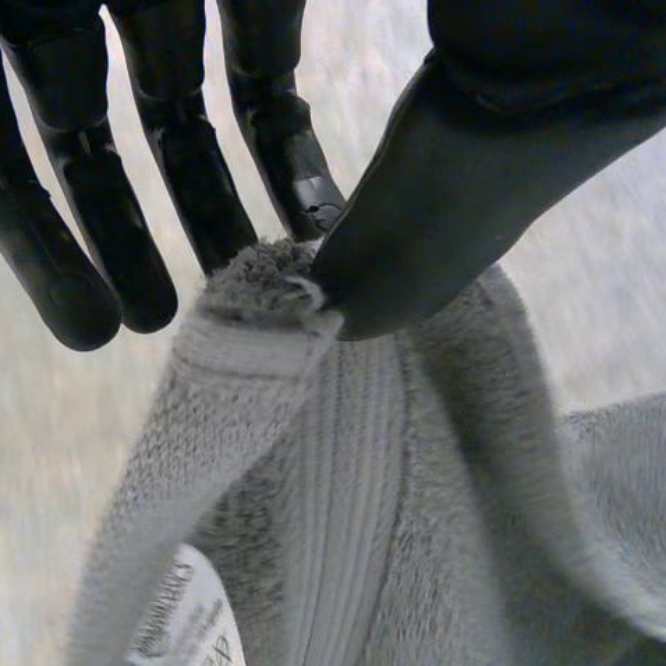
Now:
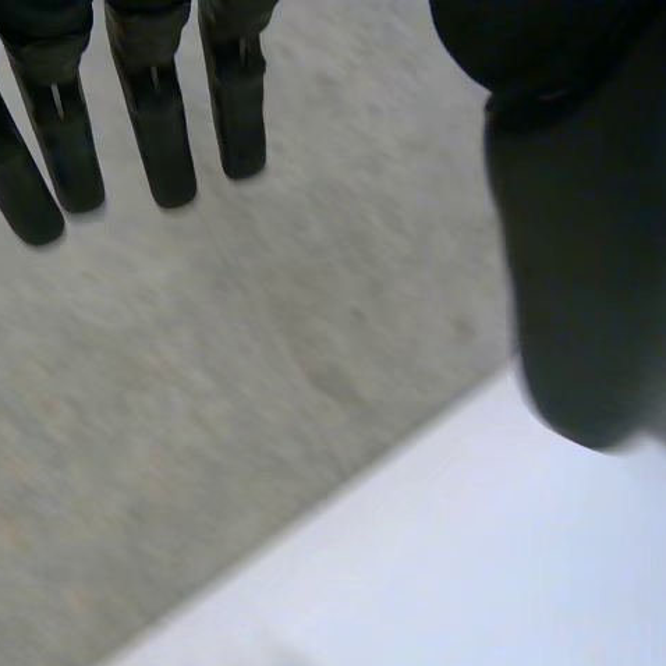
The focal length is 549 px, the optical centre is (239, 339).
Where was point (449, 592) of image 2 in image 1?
out of view
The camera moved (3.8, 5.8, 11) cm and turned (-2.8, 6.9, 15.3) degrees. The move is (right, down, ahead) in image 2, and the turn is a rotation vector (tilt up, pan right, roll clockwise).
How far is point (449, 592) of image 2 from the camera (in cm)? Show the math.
Same point in image 1: out of view, so can't triangulate
Estimated depth ≈ 34.2 cm
